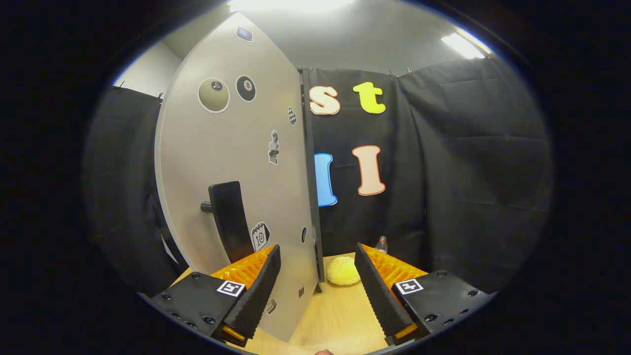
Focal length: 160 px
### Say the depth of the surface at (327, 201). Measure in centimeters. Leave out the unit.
87.8

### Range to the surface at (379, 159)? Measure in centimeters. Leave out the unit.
88.2

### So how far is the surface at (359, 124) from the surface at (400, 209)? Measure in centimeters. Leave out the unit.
63.2

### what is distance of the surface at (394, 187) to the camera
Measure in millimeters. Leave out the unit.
907

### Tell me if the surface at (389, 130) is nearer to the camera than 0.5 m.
no

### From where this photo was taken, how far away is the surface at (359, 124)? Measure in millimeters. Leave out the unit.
873

